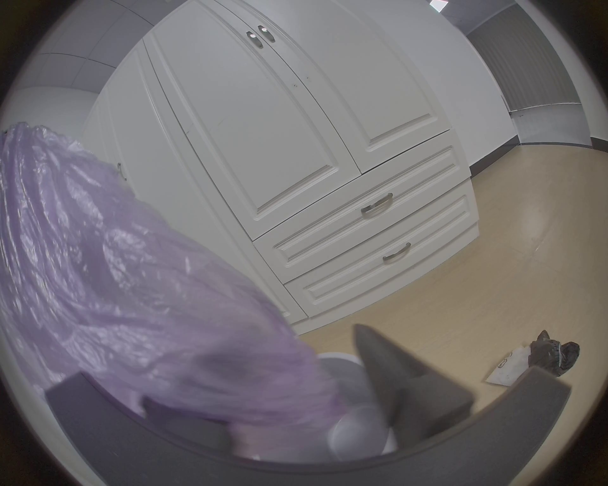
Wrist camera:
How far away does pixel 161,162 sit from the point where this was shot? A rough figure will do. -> ~441 millimetres
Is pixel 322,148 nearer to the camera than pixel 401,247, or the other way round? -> pixel 322,148
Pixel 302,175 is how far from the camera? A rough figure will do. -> ~452 millimetres
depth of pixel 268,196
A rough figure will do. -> ~475 millimetres
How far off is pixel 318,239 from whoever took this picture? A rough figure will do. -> ~504 millimetres
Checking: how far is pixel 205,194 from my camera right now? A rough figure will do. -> ~477 millimetres
